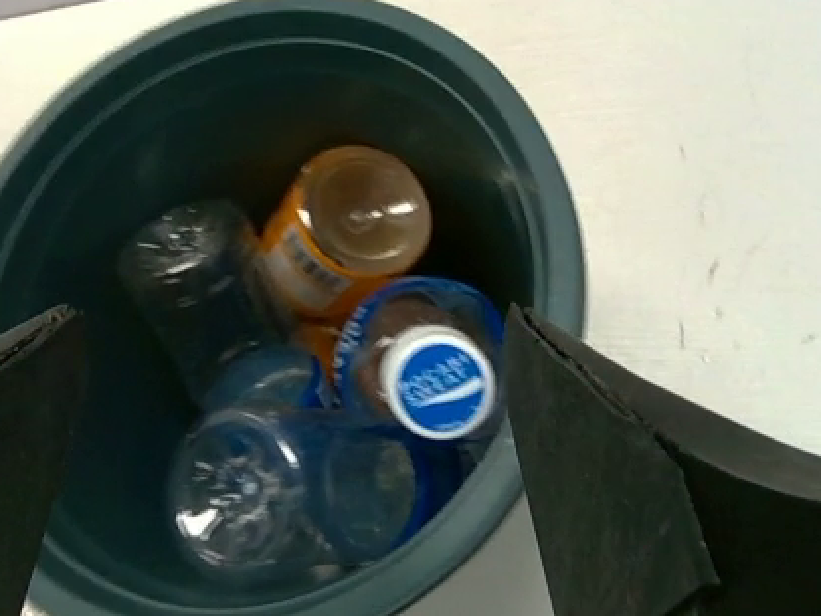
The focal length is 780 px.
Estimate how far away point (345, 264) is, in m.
0.327
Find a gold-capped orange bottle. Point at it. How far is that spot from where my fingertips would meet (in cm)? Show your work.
Where the fingertips would meet: at (294, 326), depth: about 14.9 cm
Gold-capped orange bottle: at (351, 226), depth: about 33.4 cm
Forward = object depth - fingertip depth = 33.4 - 14.9 = 18.5 cm
Right of the fingertips: about 1.7 cm
Down from the fingertips: about -2.2 cm
Straight-line distance = sqrt(forward^2 + right^2 + down^2) = sqrt(18.5^2 + 1.7^2 + (-2.2)^2) = 18.7 cm
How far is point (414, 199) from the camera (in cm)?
33.7
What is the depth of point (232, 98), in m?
0.331
